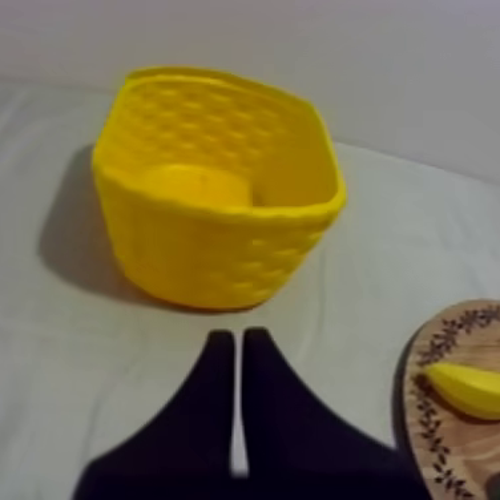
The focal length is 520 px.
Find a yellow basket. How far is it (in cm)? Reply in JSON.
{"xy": [220, 182], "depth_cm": 54.9}
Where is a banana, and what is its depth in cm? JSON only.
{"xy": [490, 395], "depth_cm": 36.3}
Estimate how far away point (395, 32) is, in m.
0.62
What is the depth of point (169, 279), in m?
0.39
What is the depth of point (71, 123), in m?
0.60
